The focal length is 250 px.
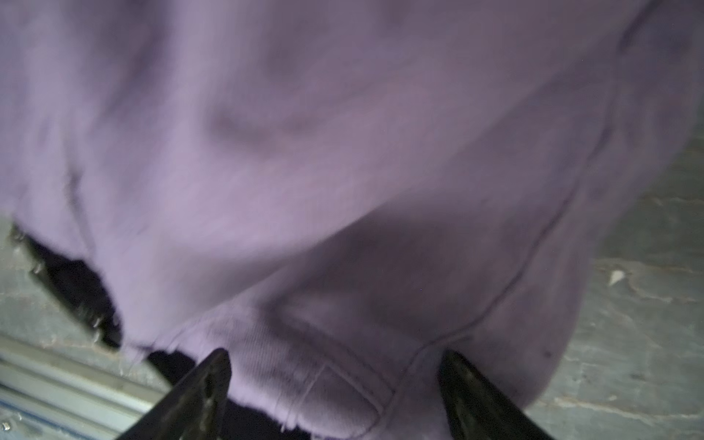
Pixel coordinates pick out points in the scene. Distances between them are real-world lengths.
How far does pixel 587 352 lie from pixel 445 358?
0.269 feet

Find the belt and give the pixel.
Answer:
(76, 285)

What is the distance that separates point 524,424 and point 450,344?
3.8 centimetres

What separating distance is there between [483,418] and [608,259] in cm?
9.2

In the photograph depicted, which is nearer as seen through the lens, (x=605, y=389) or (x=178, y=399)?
(x=178, y=399)

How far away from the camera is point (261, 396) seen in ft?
0.35

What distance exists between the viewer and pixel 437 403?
10.3 centimetres

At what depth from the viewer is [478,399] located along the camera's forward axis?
0.08 m

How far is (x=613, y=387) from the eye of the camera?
0.12 metres

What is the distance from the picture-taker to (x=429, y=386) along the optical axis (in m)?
0.10

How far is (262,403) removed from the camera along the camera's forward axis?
0.11m

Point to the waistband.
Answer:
(334, 370)

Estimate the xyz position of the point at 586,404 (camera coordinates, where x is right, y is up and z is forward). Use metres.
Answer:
(0.125, -0.087, 0.125)

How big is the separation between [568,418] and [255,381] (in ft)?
0.53

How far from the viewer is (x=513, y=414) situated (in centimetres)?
6.7

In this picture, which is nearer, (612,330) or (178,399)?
(178,399)

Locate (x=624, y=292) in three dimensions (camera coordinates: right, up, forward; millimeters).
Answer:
(128, -30, 111)

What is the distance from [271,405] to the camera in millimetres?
106
